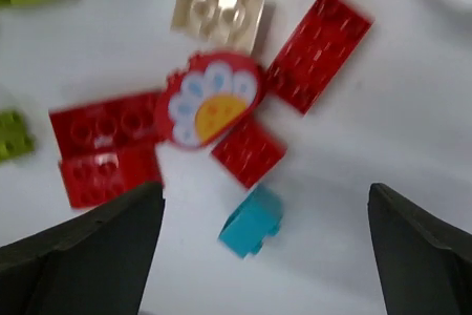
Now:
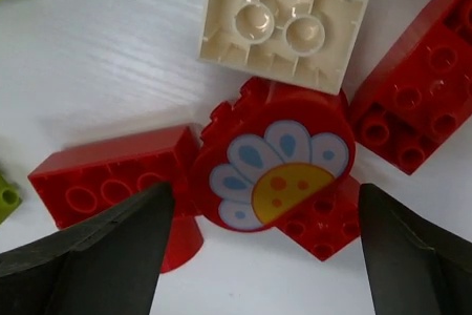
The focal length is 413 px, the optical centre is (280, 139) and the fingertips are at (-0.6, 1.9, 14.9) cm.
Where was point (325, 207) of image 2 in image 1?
[245, 137]
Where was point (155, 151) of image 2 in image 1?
[136, 94]
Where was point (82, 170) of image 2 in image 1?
[85, 108]
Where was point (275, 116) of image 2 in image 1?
[211, 58]
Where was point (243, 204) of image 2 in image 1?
[189, 126]
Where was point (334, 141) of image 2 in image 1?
[247, 76]
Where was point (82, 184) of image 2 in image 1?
[83, 120]
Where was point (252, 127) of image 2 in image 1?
[197, 67]
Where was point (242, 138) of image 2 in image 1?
[191, 76]
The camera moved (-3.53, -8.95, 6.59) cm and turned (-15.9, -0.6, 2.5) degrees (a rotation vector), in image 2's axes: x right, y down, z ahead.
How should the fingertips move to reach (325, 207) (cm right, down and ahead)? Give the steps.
Match in image 1: (245, 137)
Lens distortion: small
Without the rotation = (245, 137) rotated by (15.9, 0.6, -2.5) degrees = (245, 21)
Disparity in y = 21 − 207 = -186 px
Pixels from centre = 21 − 139 = -118 px
Depth = (focal length × move down − pixels from centre × move ahead) ÷ disparity = (413 × (-8.95) − (-118) × 6.59) ÷ (-186) = (-3696.35 − (-777.62)) ÷ (-186) = -2918.73 ÷ (-186) = 15.7 cm
Right of the camera = (x − centre x) × depth ÷ focal length = (325 − 280) × 15.7 ÷ 413 = 1.7 cm
Down from the camera = (y − centre y) × depth ÷ focal length = (207 − 139) × 15.7 ÷ 413 = 2.6 cm
From the fingertips = (right, down, depth) − fingertips = (1.7, 2.6, 15.7) − (-0.6, 1.9, 14.9) = (2.3, 0.7, 0.8) cm
Would the fingertips close on that exact spot? maybe
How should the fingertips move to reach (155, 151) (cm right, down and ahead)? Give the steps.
Match in image 1: (136, 94)
Lens distortion: small
Without the rotation = (136, 94) rotated by (15.9, 0.6, -2.5) degrees = (126, -21)
Disparity in y = -21 − 151 = -172 px
Pixels from centre = -21 − 139 = -160 px
Depth = (focal length × move down − pixels from centre × move ahead) ÷ disparity = (413 × (-8.95) − (-160) × 6.59) ÷ (-172) = (-3696.35 − (-1054.4)) ÷ (-172) = -2641.95 ÷ (-172) = 15.4 cm
Right of the camera = (x − centre x) × depth ÷ focal length = (155 − 280) × 15.4 ÷ 413 = -4.7 cm
Down from the camera = (y − centre y) × depth ÷ focal length = (151 − 139) × 15.4 ÷ 413 = 0.4 cm
From the fingertips = (right, down, depth) − fingertips = (-4.7, 0.4, 15.4) − (-0.6, 1.9, 14.9) = (-4.1, -1.5, 0.5) cm
Would the fingertips close on that exact spot? maybe
